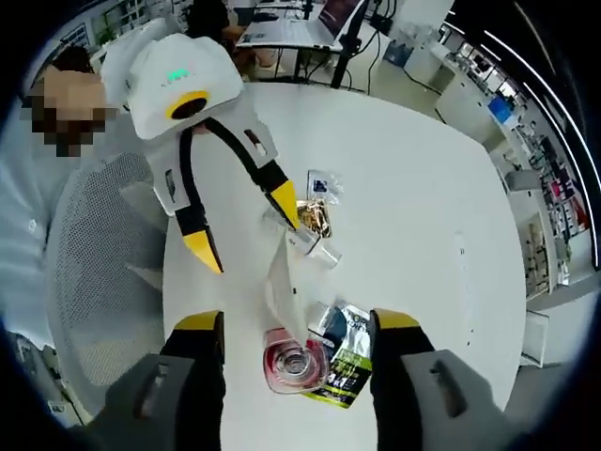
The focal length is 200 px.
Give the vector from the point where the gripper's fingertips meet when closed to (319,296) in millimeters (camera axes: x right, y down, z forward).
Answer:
(19, 46, 140)

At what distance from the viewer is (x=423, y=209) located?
35.2cm

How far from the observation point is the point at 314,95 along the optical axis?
42.9 cm

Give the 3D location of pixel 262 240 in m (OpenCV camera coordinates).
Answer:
(-0.052, 0.022, 0.285)

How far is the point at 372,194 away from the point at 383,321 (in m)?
0.29

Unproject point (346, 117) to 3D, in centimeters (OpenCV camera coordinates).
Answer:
(11.6, -25.6, 41.3)

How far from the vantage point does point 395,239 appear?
318mm

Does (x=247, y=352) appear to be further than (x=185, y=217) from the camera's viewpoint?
Yes

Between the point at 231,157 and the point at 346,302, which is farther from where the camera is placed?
the point at 231,157

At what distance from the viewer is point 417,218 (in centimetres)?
34.2

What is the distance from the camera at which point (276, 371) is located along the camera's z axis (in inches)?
3.70

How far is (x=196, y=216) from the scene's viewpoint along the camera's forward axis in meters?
0.14

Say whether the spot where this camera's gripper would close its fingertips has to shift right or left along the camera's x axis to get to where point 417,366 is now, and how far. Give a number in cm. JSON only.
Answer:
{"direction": "right", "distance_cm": 3.0}

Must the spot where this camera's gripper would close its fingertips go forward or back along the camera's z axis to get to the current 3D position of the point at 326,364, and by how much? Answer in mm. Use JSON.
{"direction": "back", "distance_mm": 31}

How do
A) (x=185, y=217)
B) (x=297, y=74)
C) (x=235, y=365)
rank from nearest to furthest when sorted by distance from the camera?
1. (x=185, y=217)
2. (x=235, y=365)
3. (x=297, y=74)

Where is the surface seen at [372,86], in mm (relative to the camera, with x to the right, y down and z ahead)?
(877, -1638, 1806)

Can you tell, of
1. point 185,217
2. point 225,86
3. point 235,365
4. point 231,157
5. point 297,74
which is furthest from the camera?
point 297,74

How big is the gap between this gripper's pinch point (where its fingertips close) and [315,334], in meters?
0.12

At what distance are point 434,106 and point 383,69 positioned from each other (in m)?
0.97

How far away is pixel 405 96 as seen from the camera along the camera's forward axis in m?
1.90

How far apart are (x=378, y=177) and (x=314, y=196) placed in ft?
0.48

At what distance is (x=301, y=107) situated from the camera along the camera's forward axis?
0.40m

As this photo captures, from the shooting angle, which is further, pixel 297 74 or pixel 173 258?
pixel 297 74

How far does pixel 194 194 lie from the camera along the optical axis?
0.464 ft

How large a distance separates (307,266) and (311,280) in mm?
21

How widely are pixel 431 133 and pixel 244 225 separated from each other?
1.981 ft

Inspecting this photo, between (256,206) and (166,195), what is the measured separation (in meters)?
0.18
